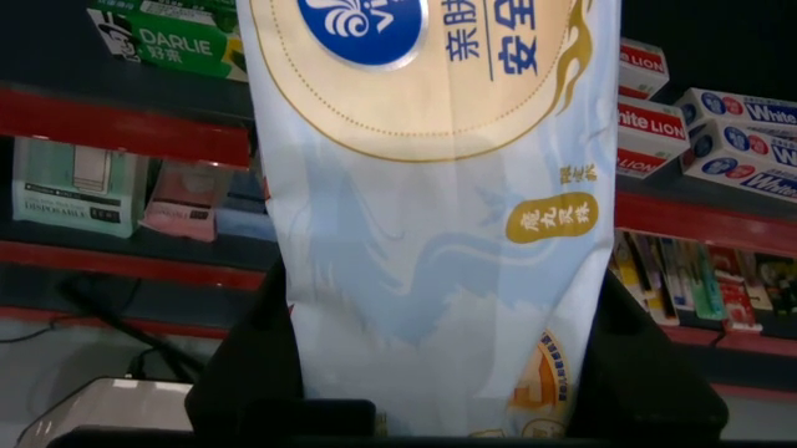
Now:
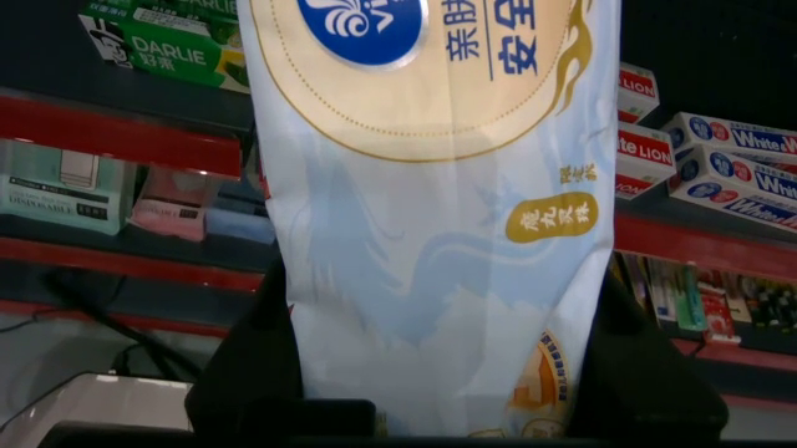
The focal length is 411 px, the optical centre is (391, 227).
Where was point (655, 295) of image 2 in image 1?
[671, 284]
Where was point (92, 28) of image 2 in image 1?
[101, 21]
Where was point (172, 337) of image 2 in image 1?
[186, 342]
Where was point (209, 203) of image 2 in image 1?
[219, 203]
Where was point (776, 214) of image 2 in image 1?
[795, 189]
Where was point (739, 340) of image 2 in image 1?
[760, 328]
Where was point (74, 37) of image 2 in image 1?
[83, 35]
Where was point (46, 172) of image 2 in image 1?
[60, 178]
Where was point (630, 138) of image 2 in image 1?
[641, 113]
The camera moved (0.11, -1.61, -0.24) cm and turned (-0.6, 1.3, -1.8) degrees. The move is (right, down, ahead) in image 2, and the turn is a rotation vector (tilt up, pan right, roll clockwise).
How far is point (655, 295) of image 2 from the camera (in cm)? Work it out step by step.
Same point in image 1: (671, 284)
Lens distortion: small
Without the rotation = (671, 284) rotated by (0.6, -1.3, 1.8) degrees = (655, 287)
Parallax in y = 287 − 295 = -8 px, too small to triangulate
Depth by eye ≈ 84.8 cm
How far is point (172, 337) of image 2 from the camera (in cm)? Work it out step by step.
Same point in image 1: (186, 342)
Lens distortion: small
Without the rotation = (186, 342) rotated by (0.6, -1.3, 1.8) degrees = (171, 332)
Parallax in y = 332 − 337 = -5 px, too small to triangulate
Depth by eye ≈ 112.6 cm
